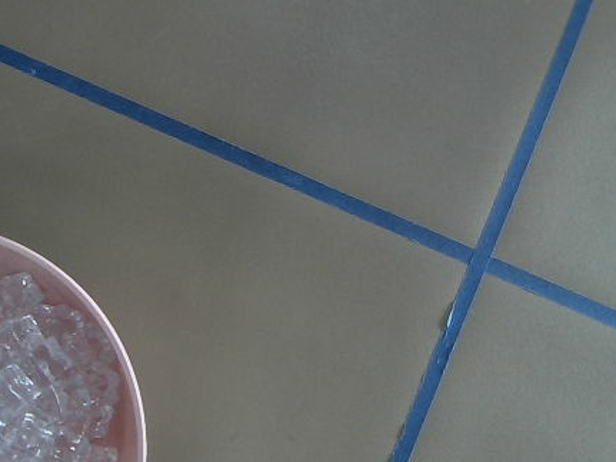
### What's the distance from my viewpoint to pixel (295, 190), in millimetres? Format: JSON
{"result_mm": 395}

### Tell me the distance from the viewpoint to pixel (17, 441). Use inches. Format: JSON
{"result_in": 13.0}

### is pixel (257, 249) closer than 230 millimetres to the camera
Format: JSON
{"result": false}

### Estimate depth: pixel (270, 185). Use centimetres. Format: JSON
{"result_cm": 39.3}

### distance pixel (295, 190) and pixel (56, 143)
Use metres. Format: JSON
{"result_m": 0.145}

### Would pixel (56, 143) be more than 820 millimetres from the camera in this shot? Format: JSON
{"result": false}

